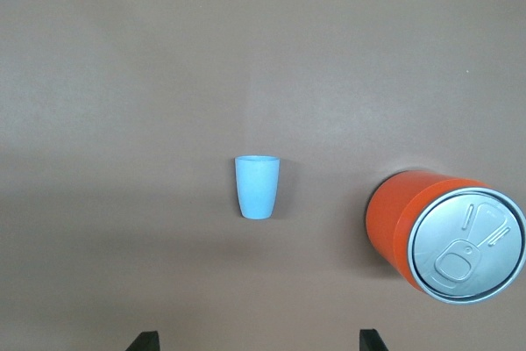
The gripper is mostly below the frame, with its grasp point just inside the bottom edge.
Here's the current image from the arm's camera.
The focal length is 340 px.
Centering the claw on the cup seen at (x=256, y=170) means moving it 3.0 centimetres left and 8.1 centimetres up.
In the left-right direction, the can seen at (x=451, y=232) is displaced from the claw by 24.2 centimetres right.
